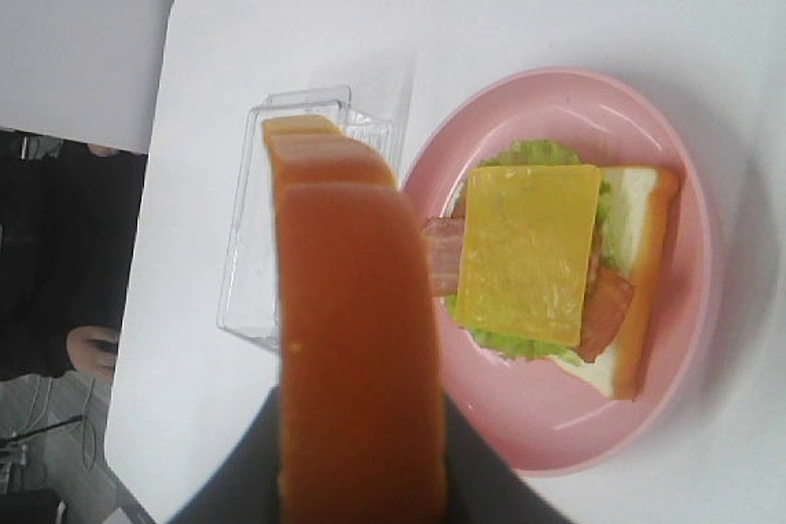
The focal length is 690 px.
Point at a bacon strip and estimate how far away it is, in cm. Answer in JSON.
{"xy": [443, 231], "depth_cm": 40.2}
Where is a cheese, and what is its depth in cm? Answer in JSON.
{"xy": [531, 213], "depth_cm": 34.7}
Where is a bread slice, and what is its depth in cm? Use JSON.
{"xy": [643, 190], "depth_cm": 31.6}
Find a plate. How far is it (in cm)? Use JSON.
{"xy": [543, 420], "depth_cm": 36.5}
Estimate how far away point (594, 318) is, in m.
0.31
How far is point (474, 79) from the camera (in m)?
0.44
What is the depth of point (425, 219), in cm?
44.1
